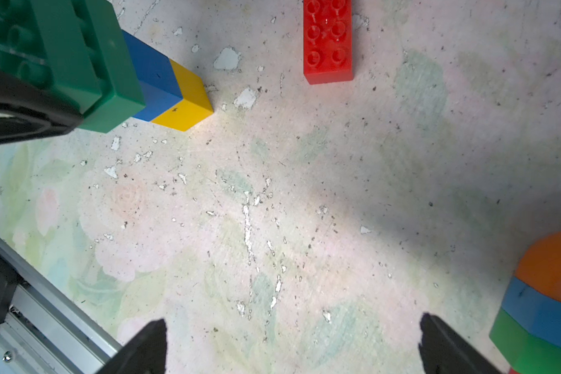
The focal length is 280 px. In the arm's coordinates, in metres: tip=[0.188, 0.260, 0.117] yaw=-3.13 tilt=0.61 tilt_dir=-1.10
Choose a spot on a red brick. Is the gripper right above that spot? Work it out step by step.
Red brick: pixel (329, 25)
Where the gripper would land: (333, 259)
Error right in the picture ≈ 0.002 m
Error up in the picture ≈ 0.145 m
Picture right, in the arm's axes = (cos(yaw), sin(yaw)) = (cos(-3.13), sin(-3.13)) = (-1.000, -0.012)
Picture up, in the arm's axes = (-sin(yaw), cos(yaw)) = (0.012, -1.000)
Move = error right · picture right + error up · picture up = 0.002 · (-1.000, -0.012) + 0.145 · (0.012, -1.000) = (0.000, -0.145) m
Goal = tip + move = (0.188, 0.260) + (0.000, -0.145) = (0.188, 0.115) m
Length of the move = √(0.000² + (-0.145)²) = 0.145 m
Lined up (within 0.02 m)? 0.145 ≥ 0.02, so no
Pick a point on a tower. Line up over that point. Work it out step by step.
Tower: pixel (108, 60)
Where the gripper would land: (333, 259)
Error right in the picture ≈ -0.093 m
Error up in the picture ≈ 0.102 m
Picture right, in the arm's axes = (cos(yaw), sin(yaw)) = (cos(-3.13), sin(-3.13)) = (-1.000, -0.012)
Picture up, in the arm's axes = (-sin(yaw), cos(yaw)) = (0.012, -1.000)
Move = error right · picture right + error up · picture up = -0.093 · (-1.000, -0.012) + 0.102 · (0.012, -1.000) = (0.094, -0.101) m
Goal = tip + move = (0.188, 0.260) + (0.094, -0.101) = (0.282, 0.159) m
Length of the move = √(0.094² + (-0.101)²) = 0.138 m
Lined up before the move (within 0.02 m)? 0.138 ≥ 0.02, so no
